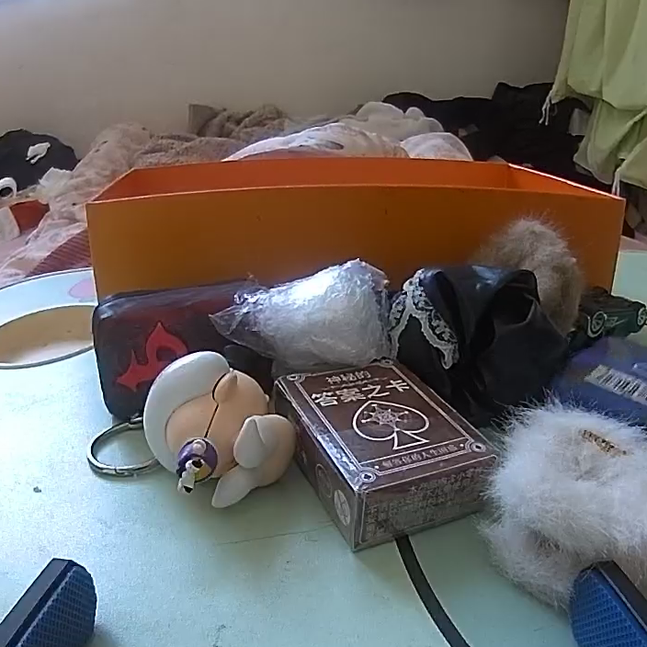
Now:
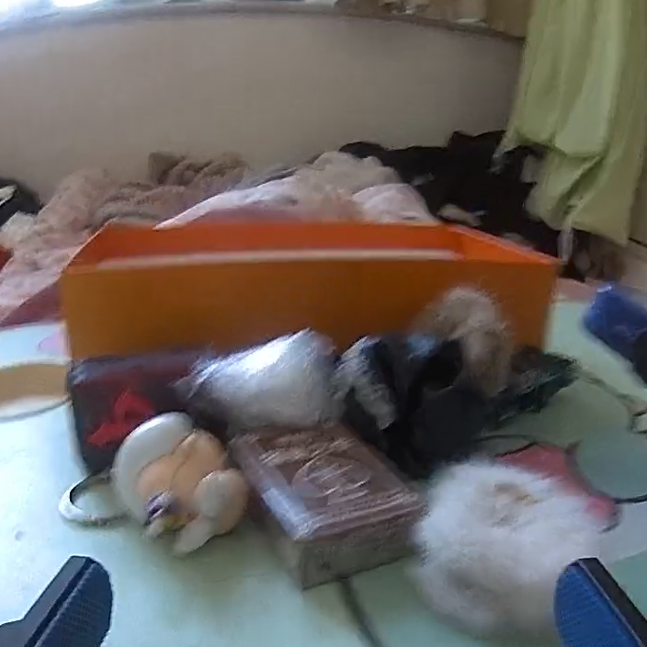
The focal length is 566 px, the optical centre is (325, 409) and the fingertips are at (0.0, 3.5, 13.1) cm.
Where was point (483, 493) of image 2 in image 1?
[564, 441]
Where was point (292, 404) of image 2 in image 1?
[344, 339]
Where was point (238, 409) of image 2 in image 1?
[283, 345]
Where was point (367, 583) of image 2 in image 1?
[431, 543]
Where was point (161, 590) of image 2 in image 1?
[193, 550]
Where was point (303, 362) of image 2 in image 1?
[355, 294]
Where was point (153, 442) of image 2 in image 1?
[184, 383]
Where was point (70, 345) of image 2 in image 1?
[97, 282]
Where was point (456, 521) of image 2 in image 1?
[534, 473]
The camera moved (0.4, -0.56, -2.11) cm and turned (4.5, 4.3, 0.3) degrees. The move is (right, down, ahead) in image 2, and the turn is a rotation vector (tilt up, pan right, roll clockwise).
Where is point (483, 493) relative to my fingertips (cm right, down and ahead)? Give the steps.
In image 1: (564, 441)
Lens distortion: too large to triangulate
Depth by eye ≈ 15.1 cm
Right of the camera ≈ 4.4 cm
Down from the camera ≈ 2.3 cm
From the fingertips = (right, down, depth) − fingertips = (4.4, 2.3, 15.1) − (0.0, 3.5, 13.1) = (4.4, -1.2, 2.0) cm
Between the fingers? no
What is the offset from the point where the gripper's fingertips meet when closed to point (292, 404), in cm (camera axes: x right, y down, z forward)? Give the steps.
In image 1: (344, 339)
Lens distortion: small
Without the rotation = (344, 339) rotated by (-4.5, -4.3, -0.3) degrees = (301, 384)
Shift in y = 384 − 404 = -20 px
Pixels from centre = 384 − 409 = -25 px
Depth = (focal length × move down − pixels from centre × move ahead) / shift = (566 × (-0.56) − (-25) × (-2.11)) / (-20) = (-316.96 − 52.75) / (-20) = -369.71 / (-20) = 18.5 cm
Right of the camera = (x − centre x) × depth / focal length = (292 − 325) × 18.5 / 566 = -1.1 cm
Down from the camera = (y − centre y) × depth / focal length = (404 − 409) × 18.5 / 566 = -0.2 cm
From the fingertips = (right, down, depth) − fingertips = (-1.1, -0.2, 18.5) − (0.0, 3.5, 13.1) = (-1.1, -3.7, 5.4) cm
Between the fingers? no
